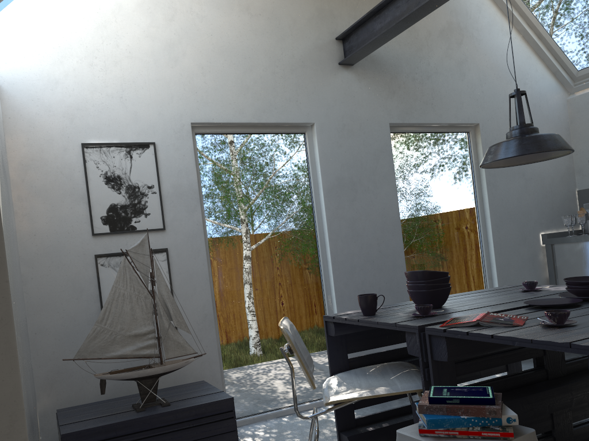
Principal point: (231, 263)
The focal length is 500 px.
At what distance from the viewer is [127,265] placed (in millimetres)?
2774

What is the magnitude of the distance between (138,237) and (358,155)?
73.0 inches

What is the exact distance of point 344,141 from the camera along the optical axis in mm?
3879

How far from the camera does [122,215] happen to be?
10.6 feet

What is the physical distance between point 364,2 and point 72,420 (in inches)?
147

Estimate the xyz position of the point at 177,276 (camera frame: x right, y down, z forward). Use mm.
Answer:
(-366, 87, 3348)

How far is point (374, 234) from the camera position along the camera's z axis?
13.0 feet

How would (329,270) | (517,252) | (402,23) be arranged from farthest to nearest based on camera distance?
(517,252), (329,270), (402,23)

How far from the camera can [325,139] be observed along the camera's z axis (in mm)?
3819

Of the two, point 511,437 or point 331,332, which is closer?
point 511,437

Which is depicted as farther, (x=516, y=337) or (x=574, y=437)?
(x=574, y=437)

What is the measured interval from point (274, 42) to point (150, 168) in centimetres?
136

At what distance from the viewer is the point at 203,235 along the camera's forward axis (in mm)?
3428

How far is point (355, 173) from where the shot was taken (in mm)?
3908

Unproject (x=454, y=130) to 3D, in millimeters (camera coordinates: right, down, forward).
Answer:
(1941, -1161, 4376)

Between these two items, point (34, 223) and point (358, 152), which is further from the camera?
point (358, 152)

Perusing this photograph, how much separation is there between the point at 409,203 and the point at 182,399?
2.55 metres

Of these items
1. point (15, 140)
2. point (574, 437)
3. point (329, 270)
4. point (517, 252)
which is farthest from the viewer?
point (517, 252)

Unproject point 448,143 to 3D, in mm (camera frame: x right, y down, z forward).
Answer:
(1893, -1040, 4371)

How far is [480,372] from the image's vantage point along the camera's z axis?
3.31 metres

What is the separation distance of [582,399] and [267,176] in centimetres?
233

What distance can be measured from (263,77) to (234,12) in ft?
1.59

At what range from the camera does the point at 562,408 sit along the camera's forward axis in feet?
7.45
